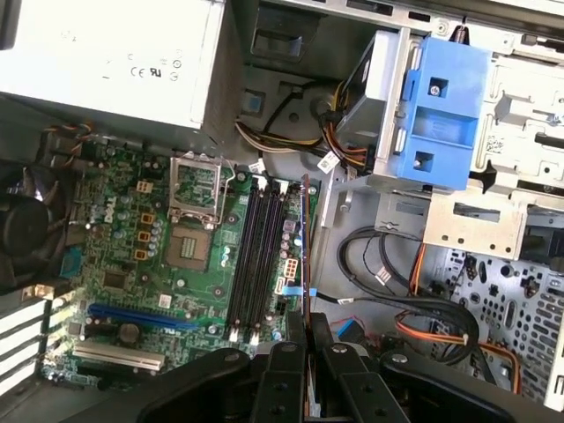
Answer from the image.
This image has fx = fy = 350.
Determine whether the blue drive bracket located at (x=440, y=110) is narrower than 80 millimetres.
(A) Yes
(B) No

A

